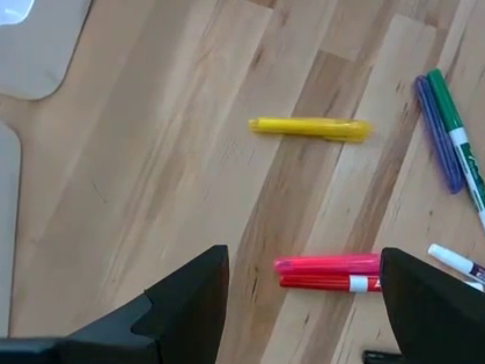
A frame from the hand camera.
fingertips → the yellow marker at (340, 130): 17.7 cm
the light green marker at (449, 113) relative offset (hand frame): 11.1 cm to the right / 2.4 cm up / 17.5 cm forward
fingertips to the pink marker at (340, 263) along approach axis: 12.8 cm
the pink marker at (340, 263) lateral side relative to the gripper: Right
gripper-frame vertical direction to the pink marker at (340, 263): Down
